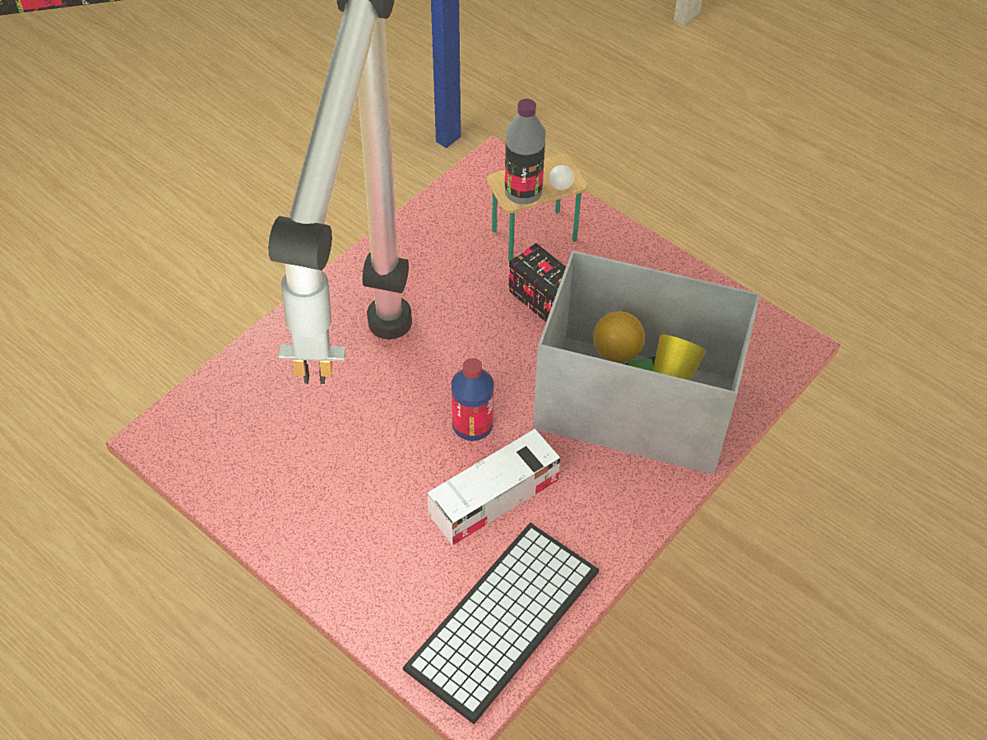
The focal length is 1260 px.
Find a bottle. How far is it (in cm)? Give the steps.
Pixel: (525, 155)
Endpoints: (505, 150), (544, 152)
Span in the image = √((544 - 505)² + (152 - 150)²) = 39 px
True span ≈ 6.4 cm
Distance from the camera = focal length · true span / span in the image = 1260 · 6.4 / 39 = 206.8 cm
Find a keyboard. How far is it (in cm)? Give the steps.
Pixel: (500, 622)
Endpoints: (437, 696), (562, 544)
Span in the image = √((562 - 437)² + (696 - 544)²) = 197 px
True span ≈ 29.9 cm
Distance from the camera = focal length · true span / span in the image = 1260 · 29.9 / 197 = 191.2 cm
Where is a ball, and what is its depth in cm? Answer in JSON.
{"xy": [561, 178], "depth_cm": 215.0}
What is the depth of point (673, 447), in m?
1.975
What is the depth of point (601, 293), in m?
2.043
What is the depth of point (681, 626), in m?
2.652
